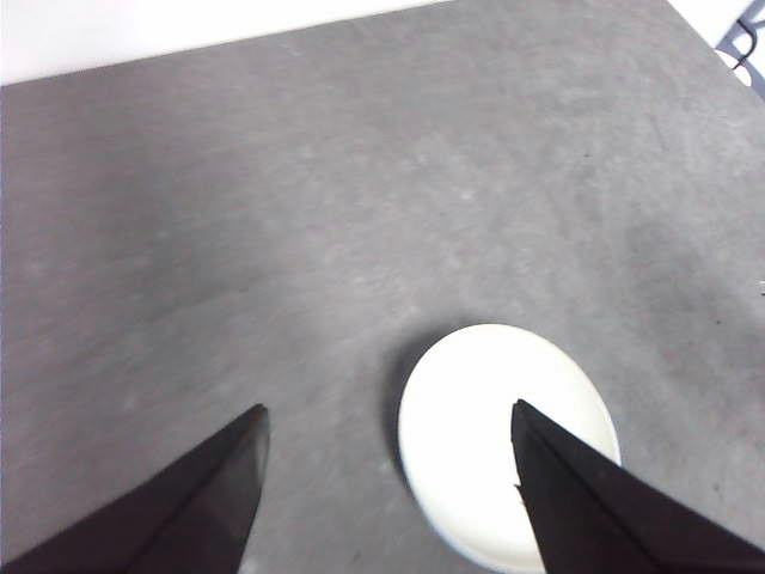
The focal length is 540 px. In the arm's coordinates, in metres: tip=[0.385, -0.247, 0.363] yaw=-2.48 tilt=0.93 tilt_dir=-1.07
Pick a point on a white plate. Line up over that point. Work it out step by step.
White plate: pixel (484, 438)
Going straight down, the gripper lands at: (300, 562)
Error right in the picture ≈ 0.150 m
Error up in the picture ≈ 0.098 m
Picture right, in the arm's axes = (cos(yaw), sin(yaw)) = (cos(-2.48), sin(-2.48)) = (-0.789, -0.614)
Picture up, in the arm's axes = (-sin(yaw), cos(yaw)) = (0.614, -0.789)
Move = error right × picture right + error up × picture up = 0.150 × (-0.789, -0.614) + 0.098 × (0.614, -0.789) = (-0.058, -0.169) m
Target = tip + move = (0.385, -0.247) + (-0.058, -0.169) = (0.327, -0.416) m
Length of the move = √((-0.058)² + (-0.169)²) = 0.179 m
Already lined up (within 0.02 m)? 0.179 ≥ 0.02, so no
